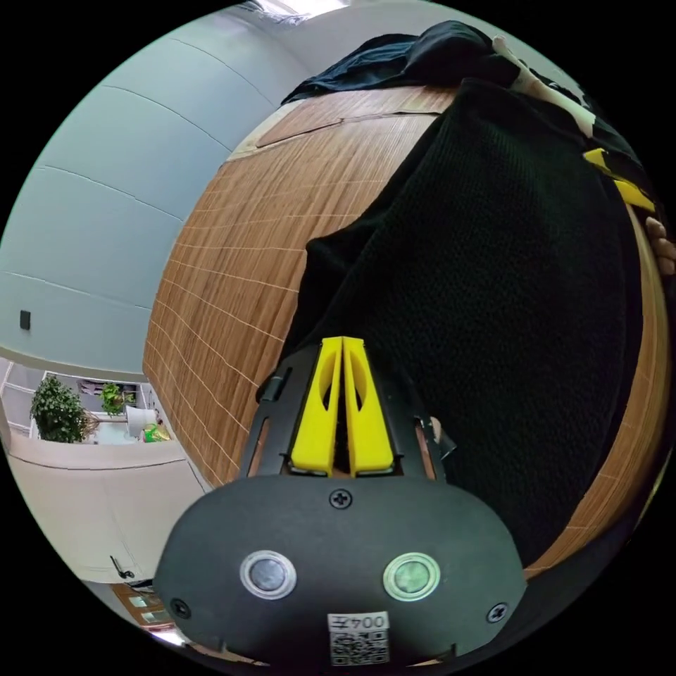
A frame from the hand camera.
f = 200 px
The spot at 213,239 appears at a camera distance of 407 mm.
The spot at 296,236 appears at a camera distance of 272 mm.
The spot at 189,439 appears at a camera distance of 339 mm.
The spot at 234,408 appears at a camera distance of 279 mm.
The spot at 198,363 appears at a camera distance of 345 mm.
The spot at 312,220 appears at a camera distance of 263 mm.
